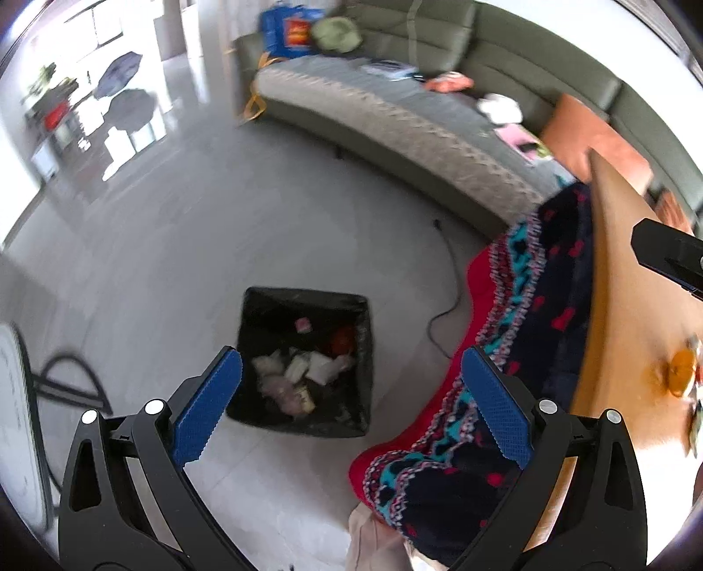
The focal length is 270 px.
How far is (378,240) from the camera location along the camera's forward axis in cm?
105.1

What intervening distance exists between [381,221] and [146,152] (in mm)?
1702

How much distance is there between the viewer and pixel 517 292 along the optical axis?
579 millimetres

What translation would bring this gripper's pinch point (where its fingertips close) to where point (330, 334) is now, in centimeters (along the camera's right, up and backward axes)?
(-7.0, -12.7, -68.8)

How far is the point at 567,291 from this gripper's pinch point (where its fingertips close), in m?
0.402

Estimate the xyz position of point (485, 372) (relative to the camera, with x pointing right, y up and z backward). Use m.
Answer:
(0.053, -0.037, -0.096)

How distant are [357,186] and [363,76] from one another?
1.680 ft

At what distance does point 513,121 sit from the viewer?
83.9 cm

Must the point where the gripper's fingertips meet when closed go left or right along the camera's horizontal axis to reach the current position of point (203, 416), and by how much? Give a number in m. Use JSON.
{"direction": "left", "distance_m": 0.052}

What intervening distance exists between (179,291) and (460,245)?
3.754ft

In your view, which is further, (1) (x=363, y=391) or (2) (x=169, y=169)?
(2) (x=169, y=169)

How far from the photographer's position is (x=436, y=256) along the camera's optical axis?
3.403 feet

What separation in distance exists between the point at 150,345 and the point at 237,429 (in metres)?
0.452

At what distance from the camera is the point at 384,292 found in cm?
94.5

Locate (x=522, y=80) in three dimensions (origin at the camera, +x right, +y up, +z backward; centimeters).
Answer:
(77.4, 91.9, -79.6)

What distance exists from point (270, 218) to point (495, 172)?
33.79 inches

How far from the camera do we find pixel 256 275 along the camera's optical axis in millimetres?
935

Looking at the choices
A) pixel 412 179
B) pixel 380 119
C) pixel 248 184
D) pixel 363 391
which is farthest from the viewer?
pixel 248 184

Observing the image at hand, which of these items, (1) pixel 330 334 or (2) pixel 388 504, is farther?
(1) pixel 330 334

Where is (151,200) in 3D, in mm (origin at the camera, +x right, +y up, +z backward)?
(-1064, 432, -1099)

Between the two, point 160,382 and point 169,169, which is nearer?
point 160,382

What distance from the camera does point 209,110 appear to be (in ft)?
4.676

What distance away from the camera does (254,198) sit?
3.641ft

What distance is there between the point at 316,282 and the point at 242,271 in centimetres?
27.9

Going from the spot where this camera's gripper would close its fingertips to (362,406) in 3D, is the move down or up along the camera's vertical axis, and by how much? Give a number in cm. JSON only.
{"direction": "down", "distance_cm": 24.8}

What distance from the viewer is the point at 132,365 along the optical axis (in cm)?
71.6

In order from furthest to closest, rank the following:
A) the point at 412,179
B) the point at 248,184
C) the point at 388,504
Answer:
the point at 248,184, the point at 412,179, the point at 388,504
